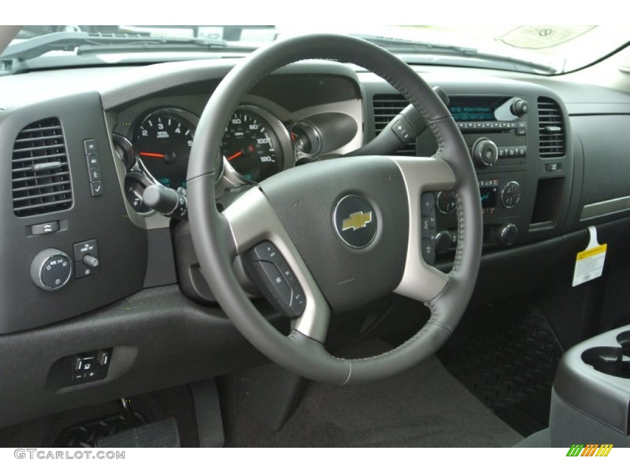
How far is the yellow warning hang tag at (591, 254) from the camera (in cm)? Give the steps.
Endpoints: (594, 226), (583, 284)
True size ≈ 20.1 cm
Size in the image = sqrt((594 - 583)^2 + (284 - 226)^2) = 59 px
Focal length ≈ 640 px
Distance = focal length * true size / size in the image = 640 * 20.1 / 59 = 218.0 cm
